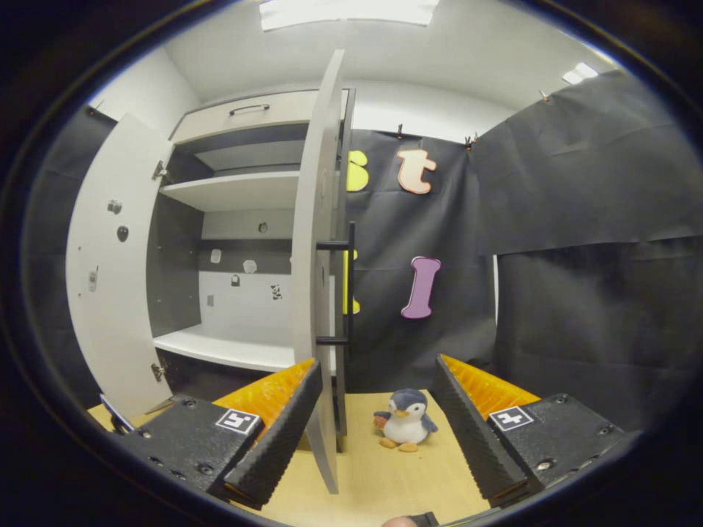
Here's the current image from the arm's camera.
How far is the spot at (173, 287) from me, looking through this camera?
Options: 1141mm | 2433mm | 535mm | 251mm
535mm
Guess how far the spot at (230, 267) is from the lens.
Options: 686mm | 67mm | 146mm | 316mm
686mm
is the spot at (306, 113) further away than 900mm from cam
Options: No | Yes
No
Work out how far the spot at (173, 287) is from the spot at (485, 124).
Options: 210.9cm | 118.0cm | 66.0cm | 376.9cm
210.9cm
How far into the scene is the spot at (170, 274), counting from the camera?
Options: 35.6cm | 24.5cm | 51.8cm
51.8cm
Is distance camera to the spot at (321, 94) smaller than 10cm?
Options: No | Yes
No
